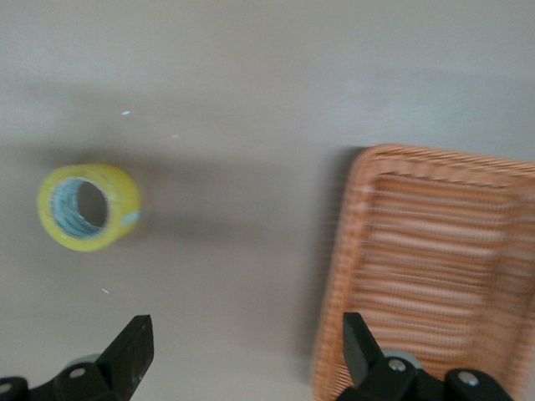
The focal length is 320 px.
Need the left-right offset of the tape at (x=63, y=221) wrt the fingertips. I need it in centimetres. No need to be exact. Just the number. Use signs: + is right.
-24

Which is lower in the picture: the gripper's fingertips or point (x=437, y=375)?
point (x=437, y=375)

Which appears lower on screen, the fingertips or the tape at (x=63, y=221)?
the fingertips

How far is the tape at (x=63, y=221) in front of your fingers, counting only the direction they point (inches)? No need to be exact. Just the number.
9

